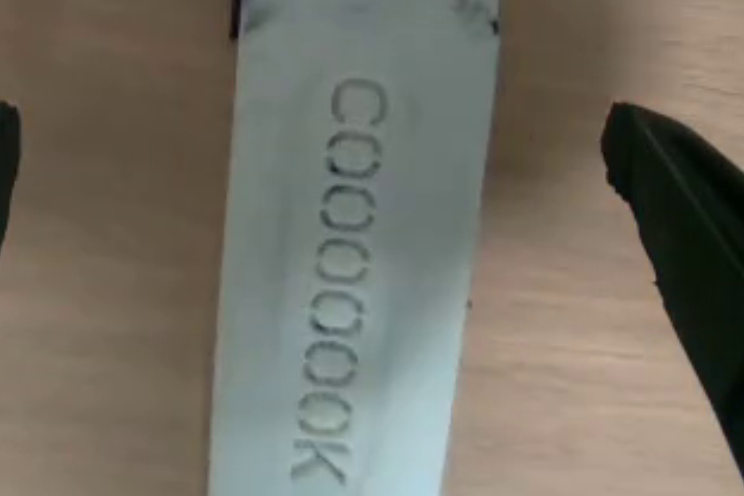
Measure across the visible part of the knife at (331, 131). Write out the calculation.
Real size ≈ 4.6 cm
Endpoints: (234, 126), (486, 140)
Size in the image = √((486 − 234)² + (140 − 126)²) = 252 px
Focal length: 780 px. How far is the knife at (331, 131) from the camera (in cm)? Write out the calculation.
Distance from the camera = focal length × real size / size in the image = 780 × 4.6 / 252 = 14.2 cm
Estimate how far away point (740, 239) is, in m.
0.091
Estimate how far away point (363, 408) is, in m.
0.142
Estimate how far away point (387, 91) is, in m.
0.138
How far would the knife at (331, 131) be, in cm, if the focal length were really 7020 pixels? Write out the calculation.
Distance from the camera = focal length × real size / size in the image = 7020 × 4.6 / 252 = 128.1 cm
